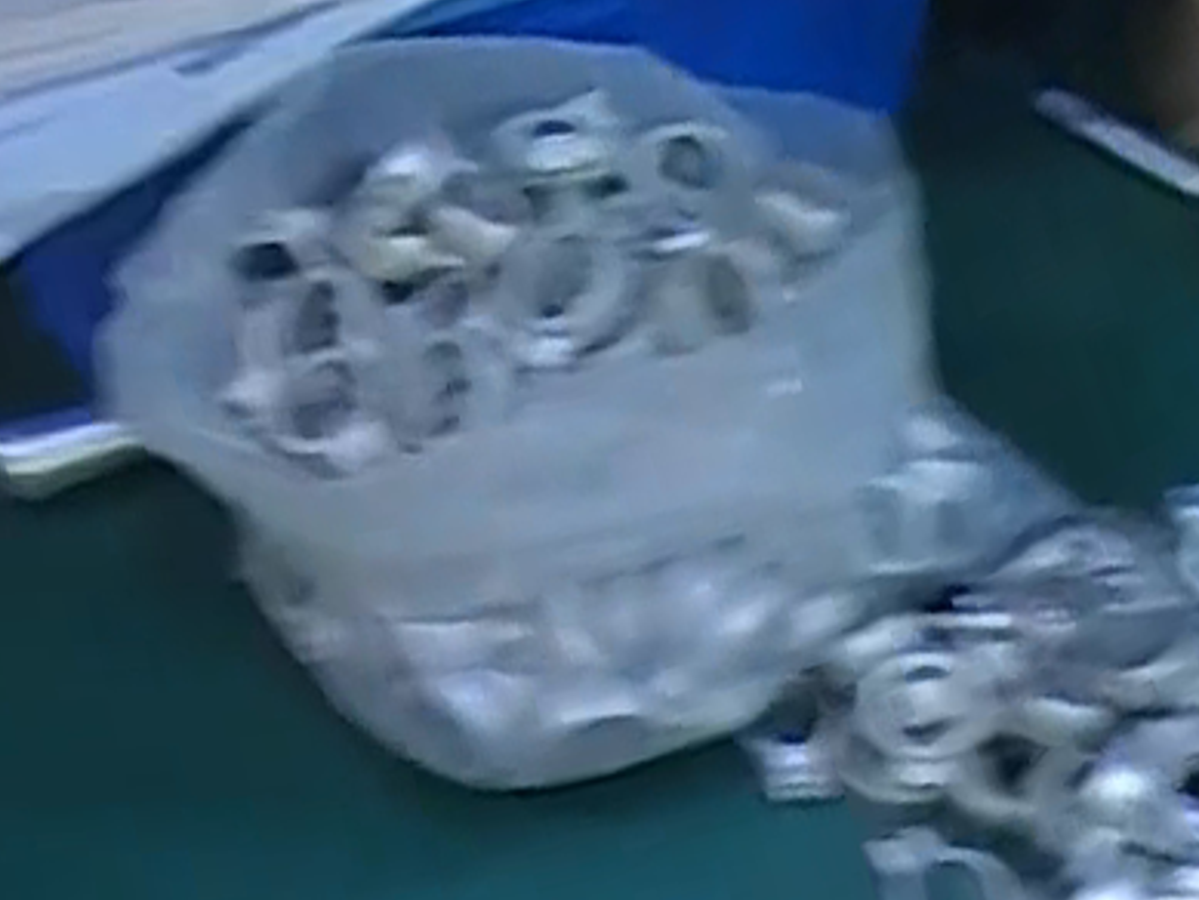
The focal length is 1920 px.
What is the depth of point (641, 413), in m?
0.399
